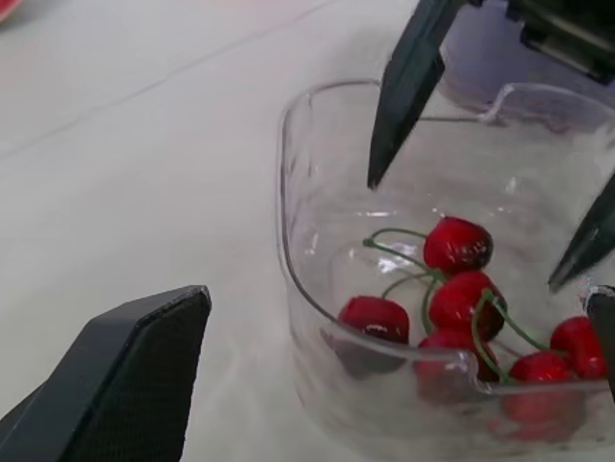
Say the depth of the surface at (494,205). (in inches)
11.1 in
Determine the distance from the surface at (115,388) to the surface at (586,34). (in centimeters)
15.5 cm
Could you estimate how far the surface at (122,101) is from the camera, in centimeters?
36.1 cm
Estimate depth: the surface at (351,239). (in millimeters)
261 mm
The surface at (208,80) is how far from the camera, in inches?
15.3 in
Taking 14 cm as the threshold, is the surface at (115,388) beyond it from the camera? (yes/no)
no
